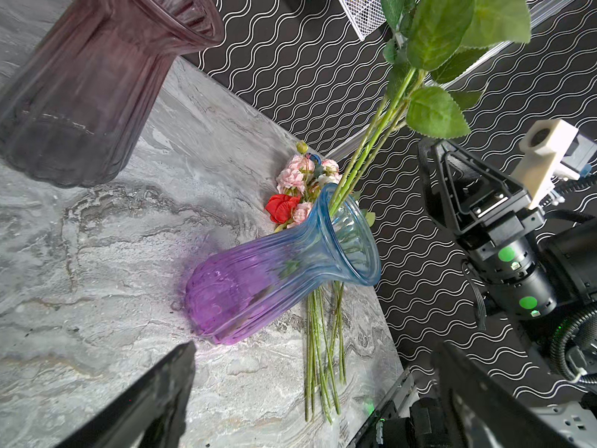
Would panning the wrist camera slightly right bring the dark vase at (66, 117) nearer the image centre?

no

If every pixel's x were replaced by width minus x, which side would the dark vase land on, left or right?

right

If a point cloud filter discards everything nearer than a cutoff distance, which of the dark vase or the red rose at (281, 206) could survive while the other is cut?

the red rose

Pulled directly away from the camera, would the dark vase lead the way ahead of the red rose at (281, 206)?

no

